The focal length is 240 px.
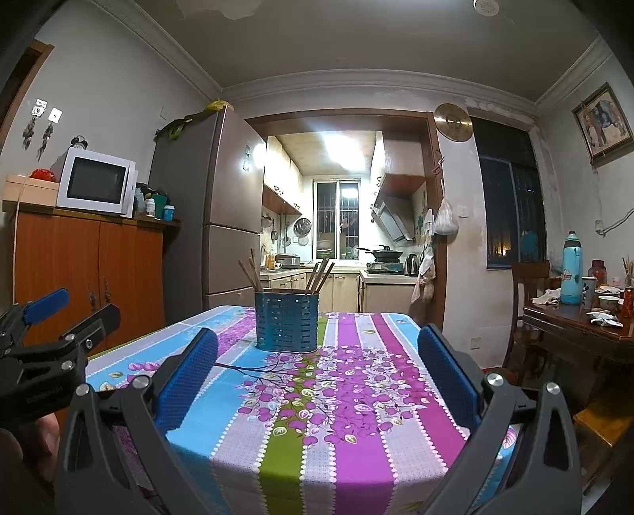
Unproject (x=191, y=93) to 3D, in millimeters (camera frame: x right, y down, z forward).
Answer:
(-1054, -1405, 1461)

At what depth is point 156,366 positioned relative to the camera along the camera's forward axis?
373mm

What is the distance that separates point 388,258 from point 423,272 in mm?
845

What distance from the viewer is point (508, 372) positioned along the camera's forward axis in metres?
1.258

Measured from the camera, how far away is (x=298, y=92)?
5.622ft

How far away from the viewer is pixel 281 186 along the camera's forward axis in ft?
9.178

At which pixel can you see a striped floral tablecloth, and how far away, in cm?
(356,415), 29.3 cm

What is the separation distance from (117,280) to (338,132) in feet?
8.122

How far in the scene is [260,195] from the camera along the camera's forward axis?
160.5cm

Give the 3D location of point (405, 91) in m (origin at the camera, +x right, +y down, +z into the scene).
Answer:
(0.732, -1.435, 1.576)

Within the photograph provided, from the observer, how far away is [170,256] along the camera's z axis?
1.165m

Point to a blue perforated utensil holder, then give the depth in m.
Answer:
[285, 321], 0.530 m

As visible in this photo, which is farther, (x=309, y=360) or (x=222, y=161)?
(x=222, y=161)

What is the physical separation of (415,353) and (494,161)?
197.1 centimetres

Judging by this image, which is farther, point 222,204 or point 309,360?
point 222,204

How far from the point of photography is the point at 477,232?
1514mm

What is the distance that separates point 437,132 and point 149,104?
6.969 feet

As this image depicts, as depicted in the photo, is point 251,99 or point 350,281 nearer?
point 251,99

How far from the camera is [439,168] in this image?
60.76 inches
